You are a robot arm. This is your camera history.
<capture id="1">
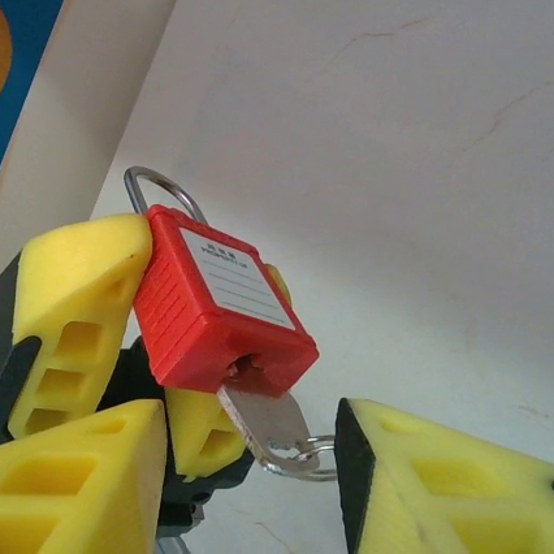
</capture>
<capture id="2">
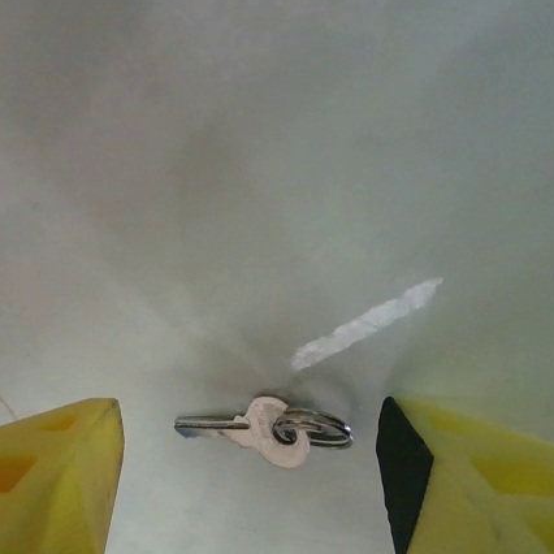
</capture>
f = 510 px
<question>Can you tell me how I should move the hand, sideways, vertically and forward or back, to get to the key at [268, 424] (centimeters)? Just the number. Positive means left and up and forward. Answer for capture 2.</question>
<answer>(-0.3, -1.0, +1.0)</answer>
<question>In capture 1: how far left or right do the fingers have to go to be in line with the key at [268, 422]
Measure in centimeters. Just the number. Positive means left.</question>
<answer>-0.4</answer>
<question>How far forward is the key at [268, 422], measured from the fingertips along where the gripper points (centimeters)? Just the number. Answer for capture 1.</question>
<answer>1.4</answer>
